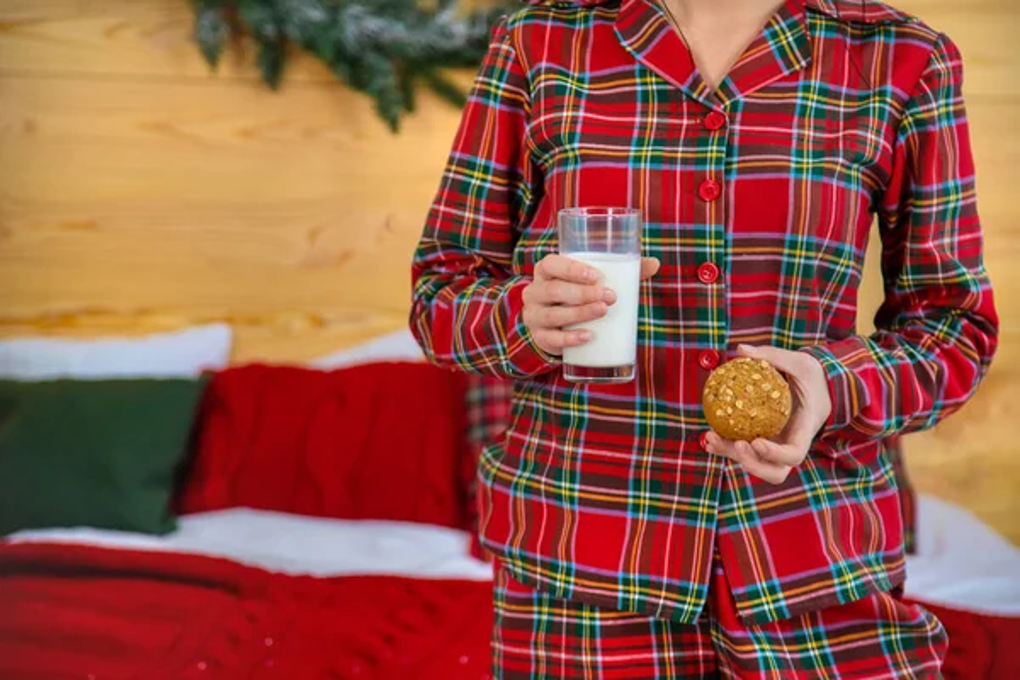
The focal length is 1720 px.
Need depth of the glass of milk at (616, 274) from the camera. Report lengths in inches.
~52.4 in
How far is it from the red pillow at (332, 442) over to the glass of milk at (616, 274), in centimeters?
~151.8 cm
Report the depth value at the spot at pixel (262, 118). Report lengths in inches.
~116.2 in
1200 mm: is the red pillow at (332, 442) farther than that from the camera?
yes
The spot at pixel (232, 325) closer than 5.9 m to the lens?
yes
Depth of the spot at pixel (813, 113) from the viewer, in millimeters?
~1388 mm
